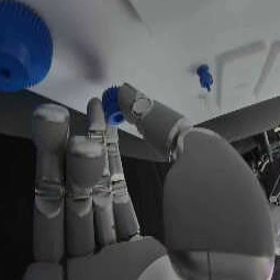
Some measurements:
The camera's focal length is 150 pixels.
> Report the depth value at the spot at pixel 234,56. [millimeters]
118mm
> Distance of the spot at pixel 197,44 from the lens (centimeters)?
11.2cm
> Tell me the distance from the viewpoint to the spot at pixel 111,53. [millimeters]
109mm
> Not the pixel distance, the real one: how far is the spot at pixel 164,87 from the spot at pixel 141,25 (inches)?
3.1in
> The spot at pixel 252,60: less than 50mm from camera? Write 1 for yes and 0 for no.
0
